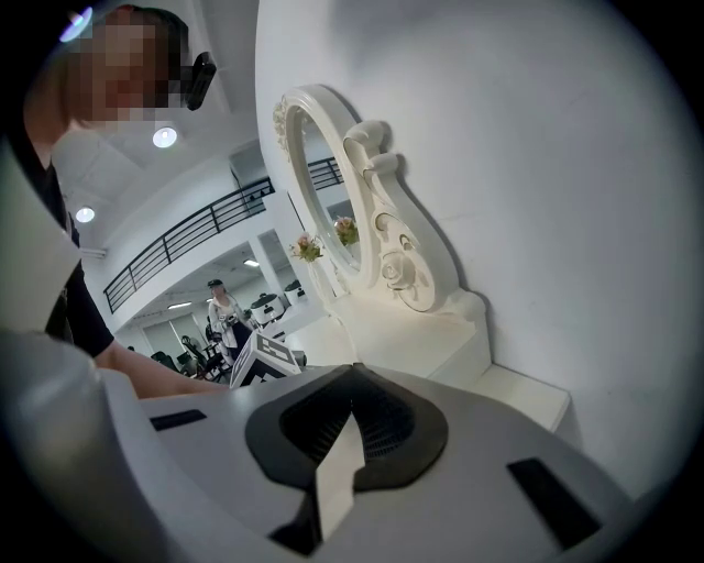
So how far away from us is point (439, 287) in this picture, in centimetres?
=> around 21.0 centimetres
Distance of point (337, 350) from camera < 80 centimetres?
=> yes
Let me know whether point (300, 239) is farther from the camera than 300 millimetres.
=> yes
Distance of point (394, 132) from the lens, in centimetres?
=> around 18.8 centimetres
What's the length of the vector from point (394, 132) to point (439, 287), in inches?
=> around 9.1 inches
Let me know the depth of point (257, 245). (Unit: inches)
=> around 124.3 inches
